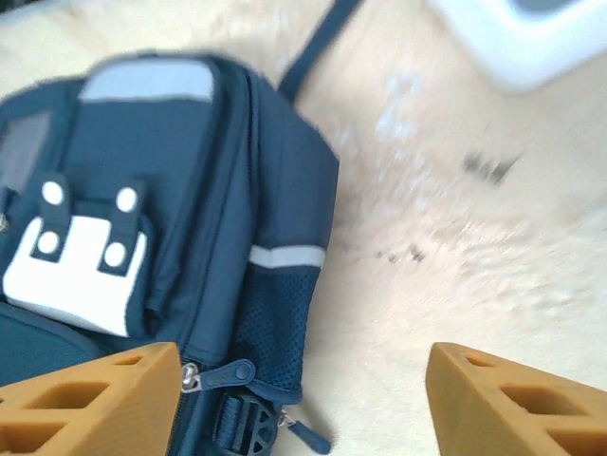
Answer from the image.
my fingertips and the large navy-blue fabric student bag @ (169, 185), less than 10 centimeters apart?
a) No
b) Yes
a) No
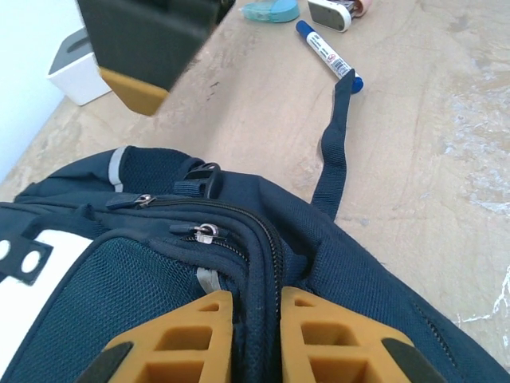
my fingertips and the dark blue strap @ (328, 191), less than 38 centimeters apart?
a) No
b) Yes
b) Yes
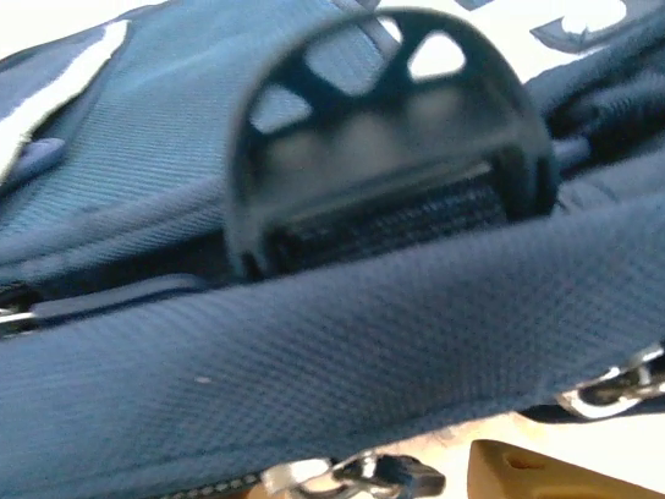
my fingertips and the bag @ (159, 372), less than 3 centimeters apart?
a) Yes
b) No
b) No
